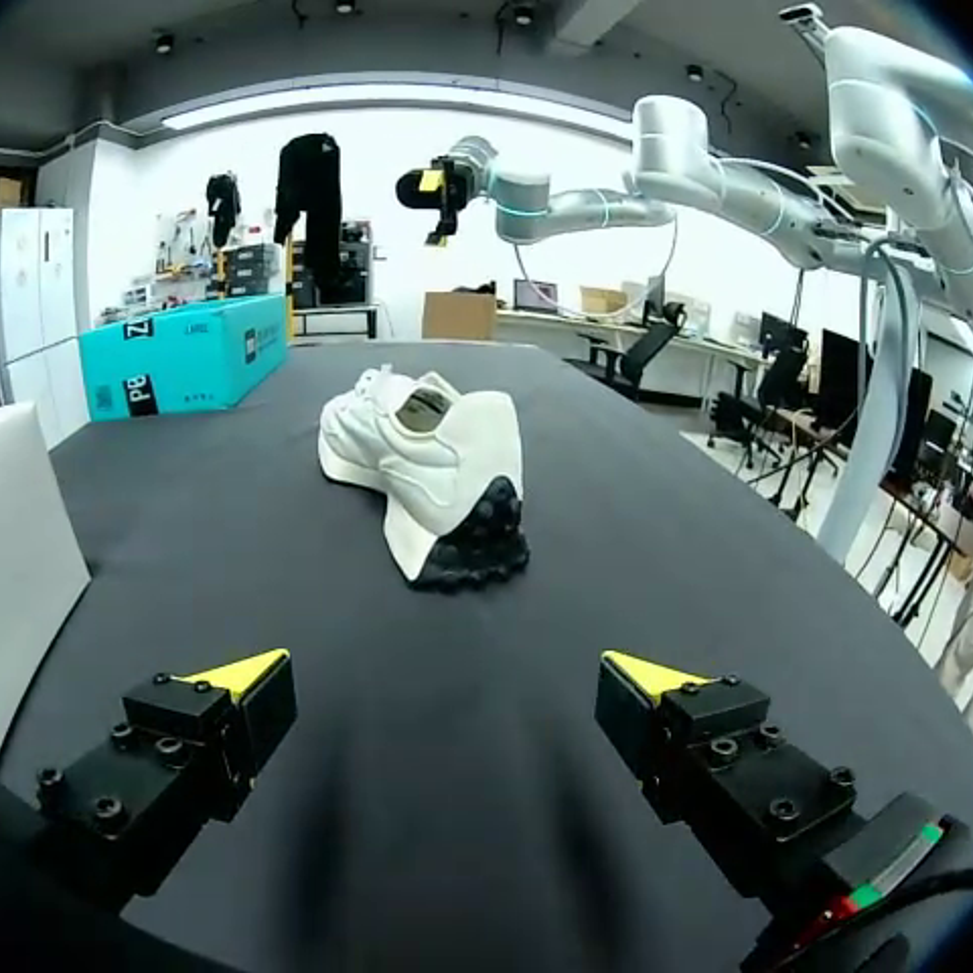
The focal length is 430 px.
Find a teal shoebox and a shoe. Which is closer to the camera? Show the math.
Teal shoebox: pixel (197, 355), depth ≈ 52.5 cm
Shoe: pixel (414, 440), depth ≈ 26.2 cm
Depths: 26.2 < 52.5
Closer: shoe
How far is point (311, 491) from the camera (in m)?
0.374
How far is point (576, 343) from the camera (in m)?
3.265
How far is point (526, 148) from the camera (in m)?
2.598
